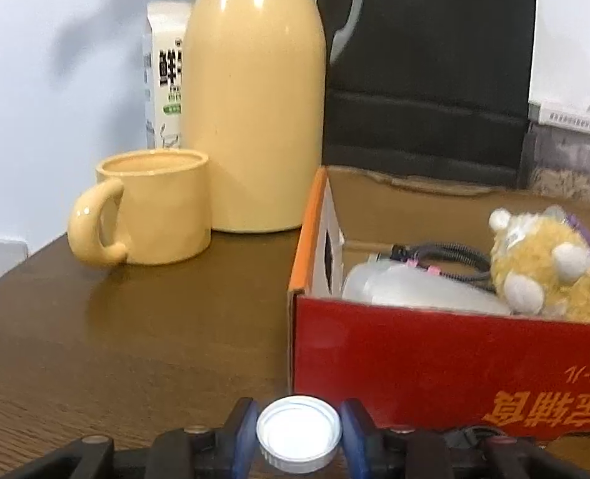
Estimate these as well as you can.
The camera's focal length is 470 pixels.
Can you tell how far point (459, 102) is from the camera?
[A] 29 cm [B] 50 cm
B
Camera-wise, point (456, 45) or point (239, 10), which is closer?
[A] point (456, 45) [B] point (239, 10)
B
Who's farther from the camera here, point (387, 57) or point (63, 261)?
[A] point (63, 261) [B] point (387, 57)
B
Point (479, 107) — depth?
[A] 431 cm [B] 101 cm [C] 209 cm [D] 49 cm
D
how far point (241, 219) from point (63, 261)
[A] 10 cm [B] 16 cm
B
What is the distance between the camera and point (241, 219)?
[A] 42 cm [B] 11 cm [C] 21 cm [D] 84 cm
A
